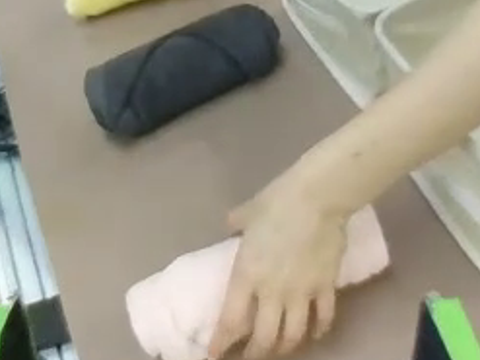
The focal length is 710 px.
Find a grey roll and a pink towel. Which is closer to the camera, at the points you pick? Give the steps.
Grey roll: pixel (214, 55), depth ≈ 71.5 cm
Pink towel: pixel (175, 304), depth ≈ 53.8 cm
Comparison: 53.8 < 71.5
Closer: pink towel
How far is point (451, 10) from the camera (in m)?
0.594
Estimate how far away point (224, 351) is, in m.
0.534
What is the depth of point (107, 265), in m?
0.664
